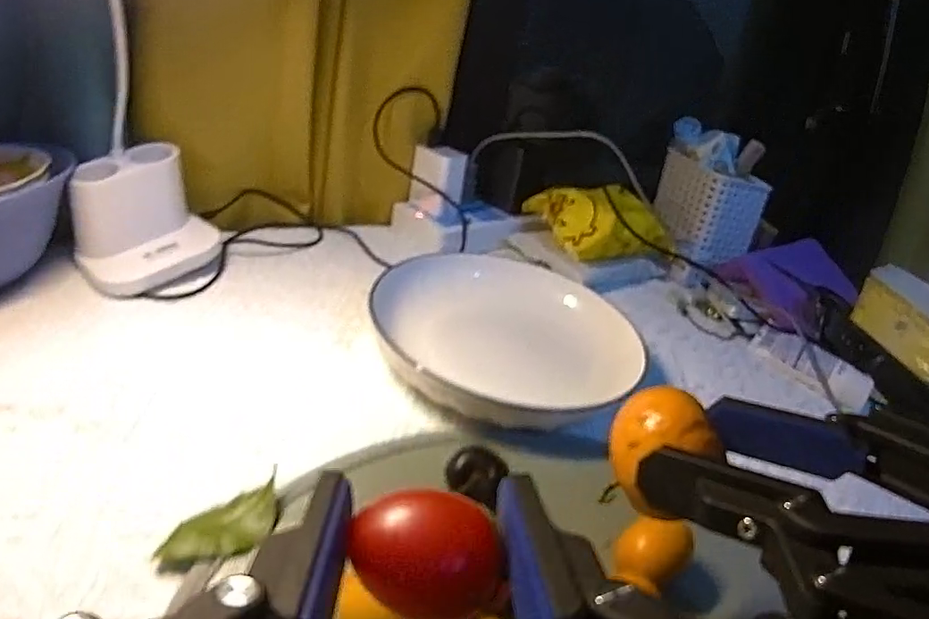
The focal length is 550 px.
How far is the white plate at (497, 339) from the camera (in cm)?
33.3
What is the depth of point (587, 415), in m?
0.273
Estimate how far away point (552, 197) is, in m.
0.468
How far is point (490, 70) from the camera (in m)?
0.503
